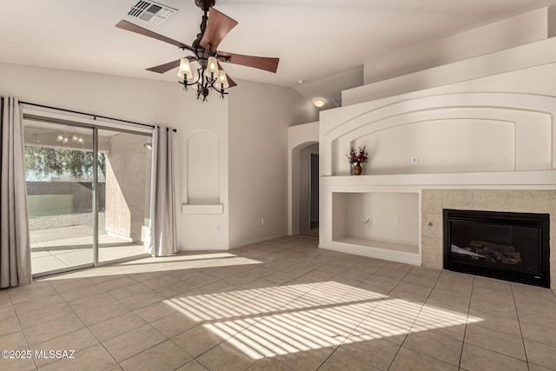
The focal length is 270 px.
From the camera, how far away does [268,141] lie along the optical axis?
6.19 meters

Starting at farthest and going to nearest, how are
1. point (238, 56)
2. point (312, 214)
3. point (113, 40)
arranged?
1. point (312, 214)
2. point (113, 40)
3. point (238, 56)

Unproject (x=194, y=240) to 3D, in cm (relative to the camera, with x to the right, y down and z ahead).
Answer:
(-168, 110, 532)

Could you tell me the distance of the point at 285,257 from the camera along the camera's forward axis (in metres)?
4.75

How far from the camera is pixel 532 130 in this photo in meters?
3.46

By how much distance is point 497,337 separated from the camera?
7.40ft

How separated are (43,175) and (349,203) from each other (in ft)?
17.3

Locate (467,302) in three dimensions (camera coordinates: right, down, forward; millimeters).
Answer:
(2091, 1292, 2922)

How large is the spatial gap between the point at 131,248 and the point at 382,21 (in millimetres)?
5478

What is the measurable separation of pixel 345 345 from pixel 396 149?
11.5 ft

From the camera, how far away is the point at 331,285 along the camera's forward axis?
3451 millimetres

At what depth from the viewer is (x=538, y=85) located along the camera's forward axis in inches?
133

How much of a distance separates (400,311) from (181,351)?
6.97 feet

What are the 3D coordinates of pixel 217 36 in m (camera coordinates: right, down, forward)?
(-0.55, -1.36, 2.41)

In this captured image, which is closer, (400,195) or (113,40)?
(113,40)

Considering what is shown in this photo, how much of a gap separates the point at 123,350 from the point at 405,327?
2419 millimetres

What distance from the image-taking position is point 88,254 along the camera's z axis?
4.33 m

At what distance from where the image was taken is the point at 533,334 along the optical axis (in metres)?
2.30

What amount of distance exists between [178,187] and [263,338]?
3699mm

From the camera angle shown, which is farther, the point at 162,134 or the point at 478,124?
the point at 162,134

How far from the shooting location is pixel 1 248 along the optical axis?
335 cm

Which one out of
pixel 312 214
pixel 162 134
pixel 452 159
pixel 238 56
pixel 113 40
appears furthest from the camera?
pixel 312 214

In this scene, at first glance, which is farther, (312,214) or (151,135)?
(312,214)
